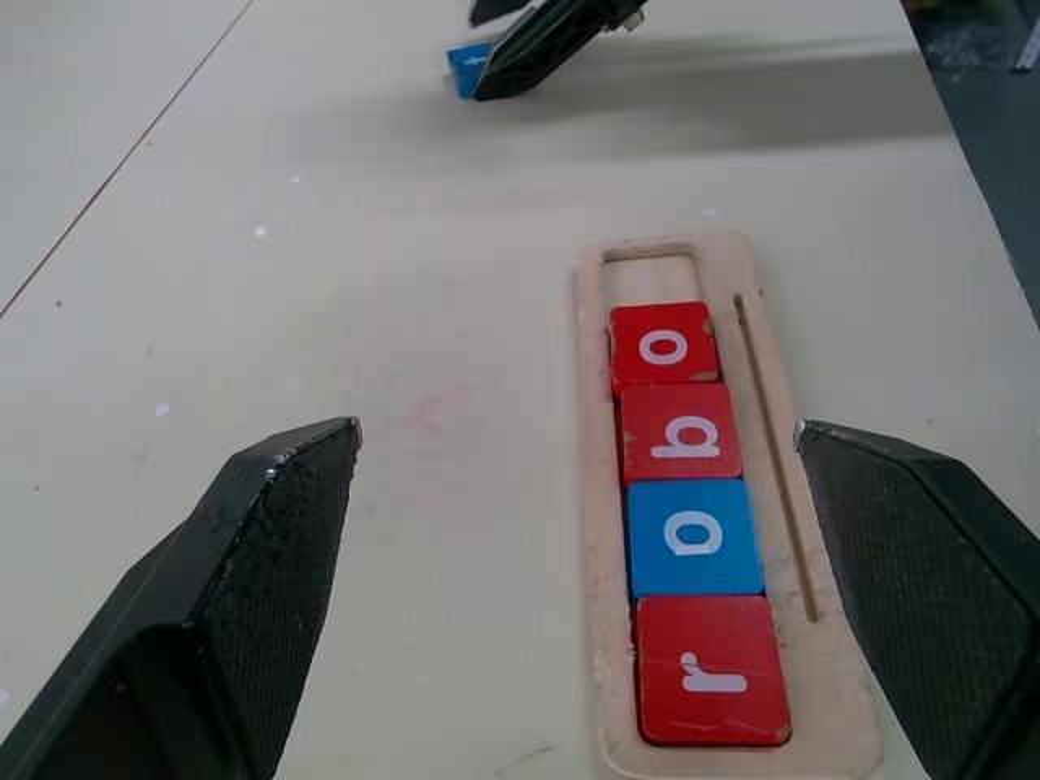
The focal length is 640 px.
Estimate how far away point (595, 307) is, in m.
0.21
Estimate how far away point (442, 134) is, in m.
0.29
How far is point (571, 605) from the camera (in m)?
0.16
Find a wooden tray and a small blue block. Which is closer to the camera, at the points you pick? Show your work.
Wooden tray: at (709, 267), depth ≈ 21.4 cm
Small blue block: at (691, 527), depth ≈ 15.8 cm
Depths: 15.8 < 21.4
Closer to the camera: small blue block
